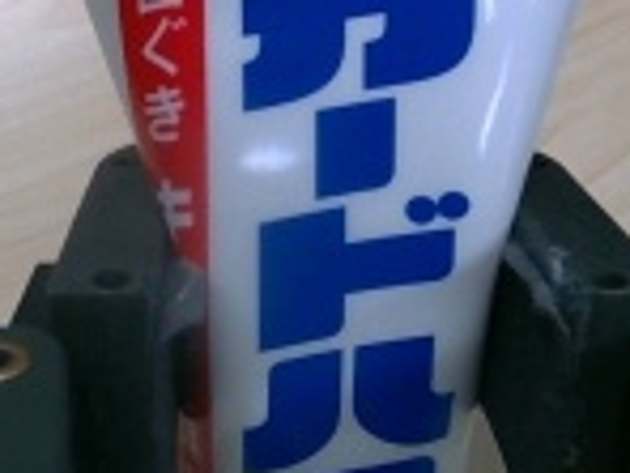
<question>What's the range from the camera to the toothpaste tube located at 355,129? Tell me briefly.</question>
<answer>About 0.078 m from the camera.</answer>
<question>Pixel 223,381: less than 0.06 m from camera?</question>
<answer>No.</answer>
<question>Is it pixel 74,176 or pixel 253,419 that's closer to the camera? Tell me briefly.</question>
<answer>Pixel 253,419 sits closer.</answer>
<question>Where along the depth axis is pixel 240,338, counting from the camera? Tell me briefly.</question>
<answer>That's 0.084 m.</answer>
